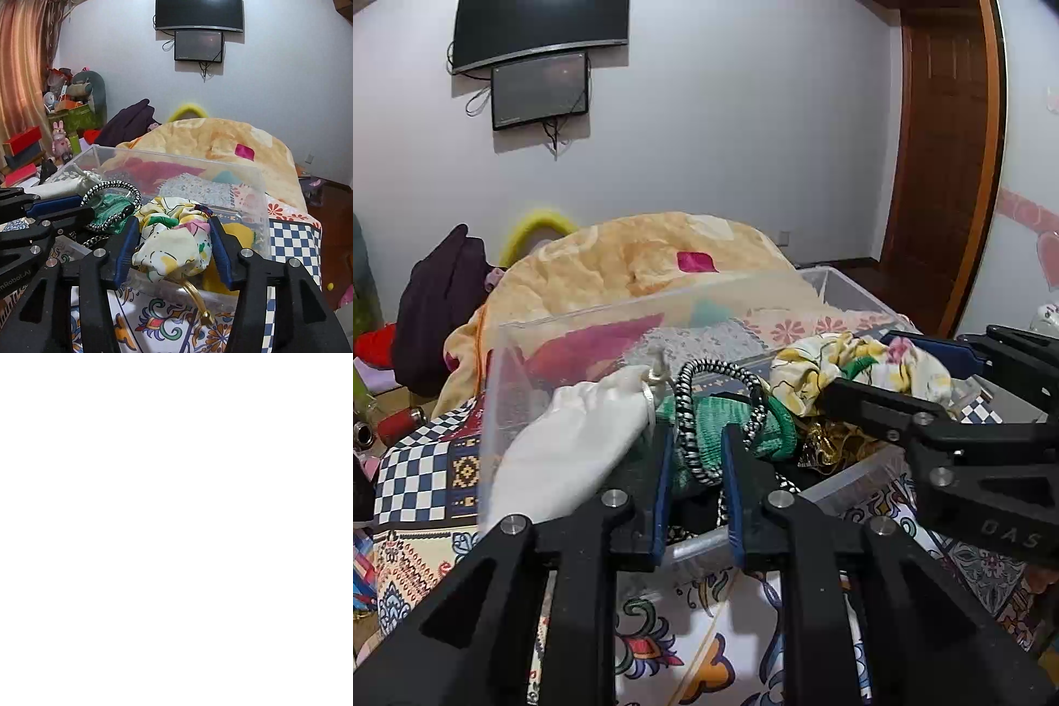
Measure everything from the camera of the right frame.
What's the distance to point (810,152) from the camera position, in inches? Maybe 61.2 in.
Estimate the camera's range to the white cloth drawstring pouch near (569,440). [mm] Somewhere near 108 mm.
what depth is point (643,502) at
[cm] 8.1 cm or so.
